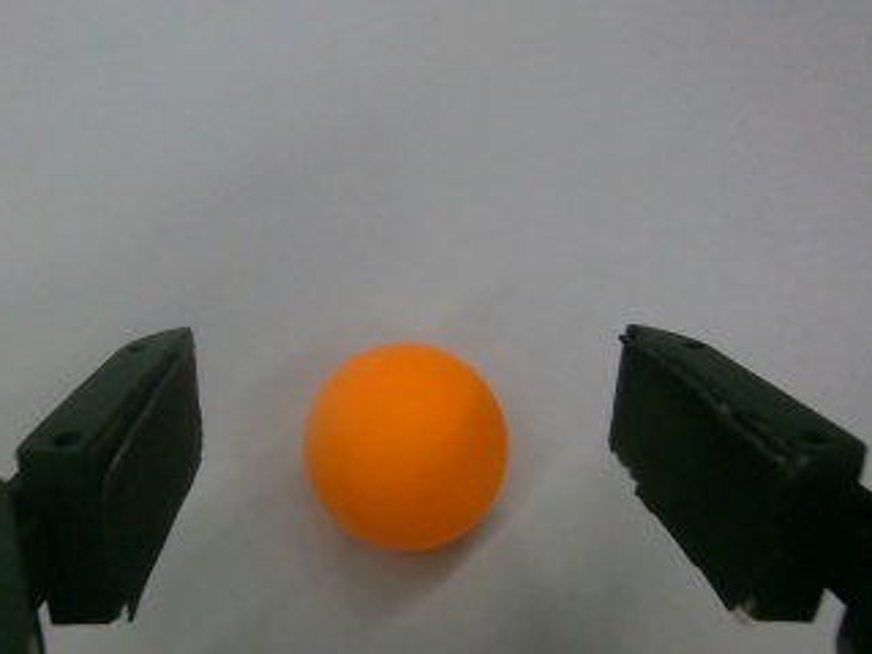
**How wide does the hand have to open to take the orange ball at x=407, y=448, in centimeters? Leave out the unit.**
3.7

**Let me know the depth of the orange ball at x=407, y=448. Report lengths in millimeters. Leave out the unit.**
103

